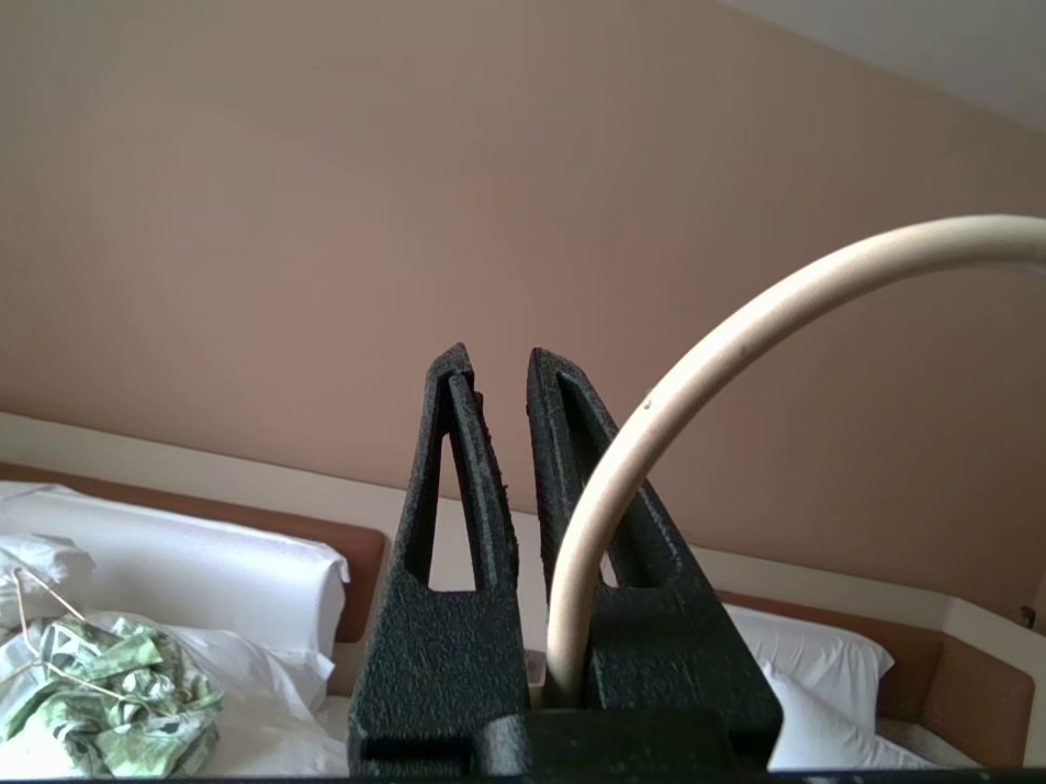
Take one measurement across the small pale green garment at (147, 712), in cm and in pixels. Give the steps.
Real size ≈ 26.0 cm
Endpoints: (35, 668), (216, 740)
Apparent size = sqrt((216 - 35)^2 + (740 - 668)^2) = 195 px
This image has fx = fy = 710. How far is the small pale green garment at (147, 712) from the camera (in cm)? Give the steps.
Depth = focal length * real size / apparent size = 710 * 26.0 / 195 = 94.7 cm
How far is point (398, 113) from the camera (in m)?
1.553
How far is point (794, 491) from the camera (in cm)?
196.0
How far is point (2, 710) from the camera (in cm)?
90.4
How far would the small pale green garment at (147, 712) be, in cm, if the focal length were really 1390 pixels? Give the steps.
Depth = focal length * real size / apparent size = 1390 * 26.0 / 195 = 185.3 cm
